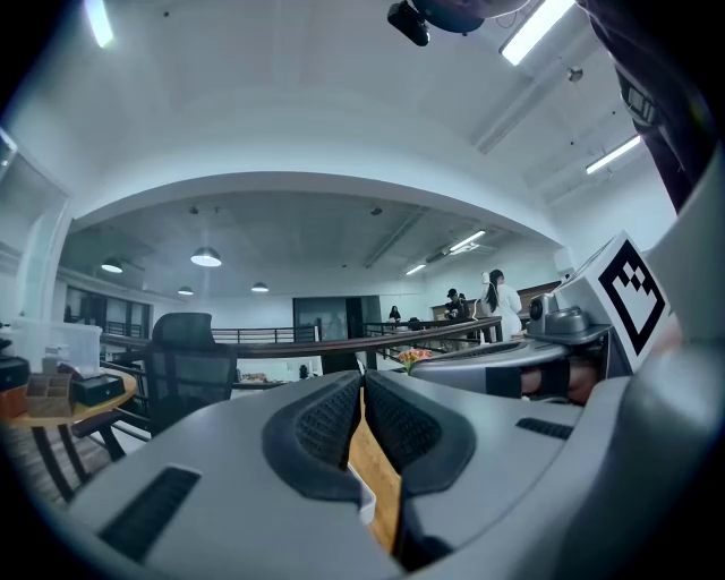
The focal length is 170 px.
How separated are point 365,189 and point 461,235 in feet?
15.654

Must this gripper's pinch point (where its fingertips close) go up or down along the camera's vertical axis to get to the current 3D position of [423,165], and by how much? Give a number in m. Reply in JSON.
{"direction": "up", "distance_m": 1.315}

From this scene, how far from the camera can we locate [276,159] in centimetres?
107.2

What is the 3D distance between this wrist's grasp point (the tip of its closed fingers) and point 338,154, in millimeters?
1651

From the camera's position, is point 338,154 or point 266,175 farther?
point 338,154

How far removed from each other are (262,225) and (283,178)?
10.655ft

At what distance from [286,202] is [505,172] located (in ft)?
14.119

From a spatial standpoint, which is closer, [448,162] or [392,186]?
[392,186]

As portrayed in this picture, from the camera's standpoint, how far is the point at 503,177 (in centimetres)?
213.7

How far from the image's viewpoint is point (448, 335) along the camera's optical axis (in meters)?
1.202

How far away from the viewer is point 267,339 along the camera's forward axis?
6.102 m

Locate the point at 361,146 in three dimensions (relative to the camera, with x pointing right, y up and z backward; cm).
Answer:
(0.2, 132.5, -134.6)

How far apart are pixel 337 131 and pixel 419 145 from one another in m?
0.974

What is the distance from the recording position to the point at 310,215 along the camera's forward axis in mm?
3727

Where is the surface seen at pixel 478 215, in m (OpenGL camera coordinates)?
(1.409, 0.870, -1.753)

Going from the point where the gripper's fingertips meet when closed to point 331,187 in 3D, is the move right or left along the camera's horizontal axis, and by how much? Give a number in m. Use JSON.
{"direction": "left", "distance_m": 0.261}

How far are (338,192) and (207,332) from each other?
1.365m

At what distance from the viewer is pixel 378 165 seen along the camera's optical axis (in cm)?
132.1

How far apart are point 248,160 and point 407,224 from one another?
4.050 meters

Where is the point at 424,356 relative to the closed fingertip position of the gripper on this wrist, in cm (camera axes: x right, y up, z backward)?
(28.6, -27.0, -64.2)

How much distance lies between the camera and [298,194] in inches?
118.85

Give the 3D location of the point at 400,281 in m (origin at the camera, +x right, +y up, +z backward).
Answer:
(1.560, 0.254, -6.824)

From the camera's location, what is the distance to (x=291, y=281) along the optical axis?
6104mm

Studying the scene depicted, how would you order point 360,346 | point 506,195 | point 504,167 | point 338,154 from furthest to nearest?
point 504,167 > point 506,195 > point 338,154 > point 360,346

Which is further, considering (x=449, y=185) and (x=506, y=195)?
(x=506, y=195)

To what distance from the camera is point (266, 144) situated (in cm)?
108.8

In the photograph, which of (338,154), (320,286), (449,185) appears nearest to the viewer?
(338,154)
